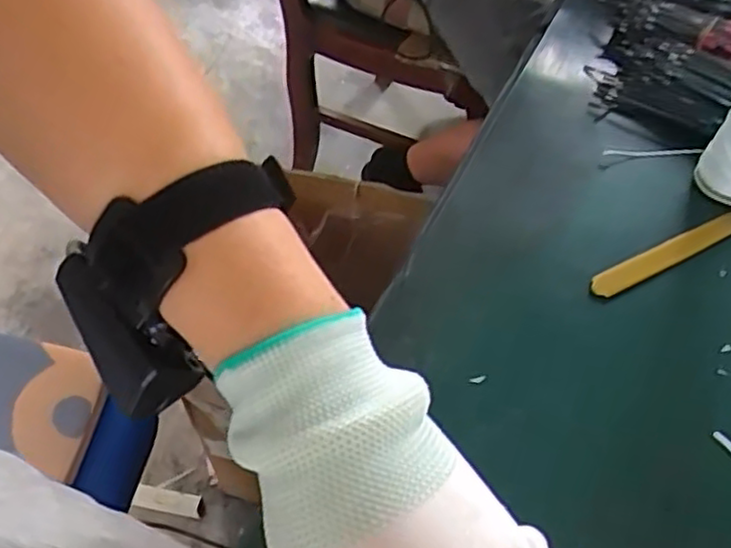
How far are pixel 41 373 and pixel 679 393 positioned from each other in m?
0.67

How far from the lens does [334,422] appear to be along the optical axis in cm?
21.9

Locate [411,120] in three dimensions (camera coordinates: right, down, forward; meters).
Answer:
(0.114, -0.382, 1.740)

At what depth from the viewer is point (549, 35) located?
72.8 cm

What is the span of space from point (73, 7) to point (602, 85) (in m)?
0.55

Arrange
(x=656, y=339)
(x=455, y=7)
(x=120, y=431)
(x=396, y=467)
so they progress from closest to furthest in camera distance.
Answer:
(x=396, y=467)
(x=656, y=339)
(x=120, y=431)
(x=455, y=7)

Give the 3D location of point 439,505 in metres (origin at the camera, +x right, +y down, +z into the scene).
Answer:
(0.022, 0.070, 0.213)

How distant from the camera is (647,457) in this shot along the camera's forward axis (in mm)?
476

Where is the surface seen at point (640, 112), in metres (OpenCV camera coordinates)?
(0.251, -0.147, 0.649)

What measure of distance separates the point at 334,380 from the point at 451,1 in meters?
0.96

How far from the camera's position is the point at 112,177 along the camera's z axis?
24.6 cm

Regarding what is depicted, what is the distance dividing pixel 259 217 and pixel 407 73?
1.02 meters

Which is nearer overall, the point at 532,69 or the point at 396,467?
the point at 396,467

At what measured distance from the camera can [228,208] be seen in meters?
0.25

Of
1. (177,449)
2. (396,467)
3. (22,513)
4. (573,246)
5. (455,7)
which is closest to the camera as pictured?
(396,467)

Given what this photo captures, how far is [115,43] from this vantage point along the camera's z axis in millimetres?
247

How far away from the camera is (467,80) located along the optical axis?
1125mm

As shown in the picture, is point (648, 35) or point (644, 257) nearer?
point (644, 257)

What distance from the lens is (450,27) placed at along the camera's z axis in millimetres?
1100

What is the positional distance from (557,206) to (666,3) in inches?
11.45

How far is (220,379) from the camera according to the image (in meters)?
0.24

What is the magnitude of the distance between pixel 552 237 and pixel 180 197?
40.2 cm

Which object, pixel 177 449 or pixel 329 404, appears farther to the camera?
pixel 177 449
